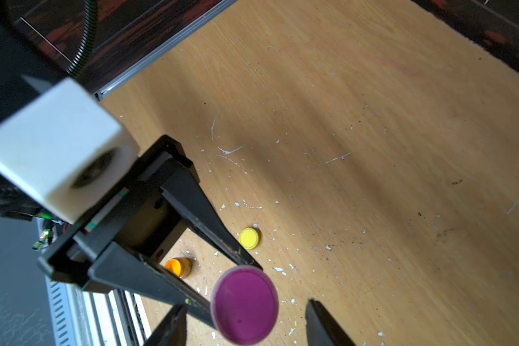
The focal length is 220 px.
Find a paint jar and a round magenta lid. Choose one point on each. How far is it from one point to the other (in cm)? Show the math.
Paint jar: pixel (180, 266), depth: about 34.7 cm
Round magenta lid: pixel (244, 296), depth: about 10.2 cm
Gap across the image: about 11.9 cm
Depth gap = 34.7 - 10.2 = 24.5 cm
Straight-line distance = sqrt(gap across the image^2 + depth gap^2) = sqrt(11.9^2 + 24.5^2) = 27.2 cm
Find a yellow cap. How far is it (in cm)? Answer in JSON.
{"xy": [248, 235], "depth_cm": 35.3}
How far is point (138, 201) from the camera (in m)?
0.127
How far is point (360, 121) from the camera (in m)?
0.369
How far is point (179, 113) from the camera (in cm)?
47.2
